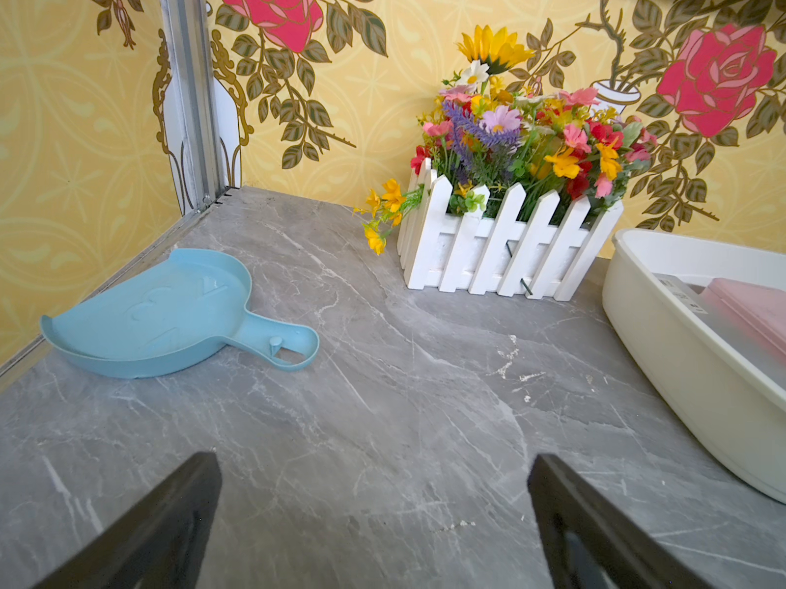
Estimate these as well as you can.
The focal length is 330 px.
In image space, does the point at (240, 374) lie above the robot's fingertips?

yes

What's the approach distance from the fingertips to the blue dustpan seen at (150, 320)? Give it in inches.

6.6 inches

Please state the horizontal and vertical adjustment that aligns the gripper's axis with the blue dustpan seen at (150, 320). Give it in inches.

left: 7.1 inches, down: 2.3 inches

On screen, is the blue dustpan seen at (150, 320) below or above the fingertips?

above

